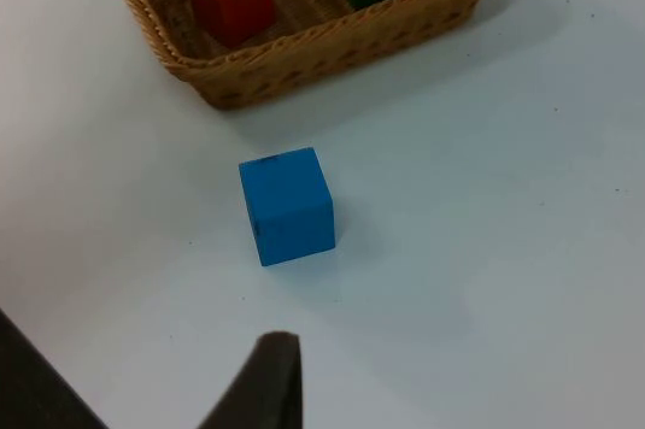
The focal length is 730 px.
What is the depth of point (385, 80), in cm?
58.5
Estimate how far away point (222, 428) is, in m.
0.087
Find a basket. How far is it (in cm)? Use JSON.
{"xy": [318, 39], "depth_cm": 52.4}
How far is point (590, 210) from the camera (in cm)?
49.1
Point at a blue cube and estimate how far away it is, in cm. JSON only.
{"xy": [287, 193], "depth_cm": 44.8}
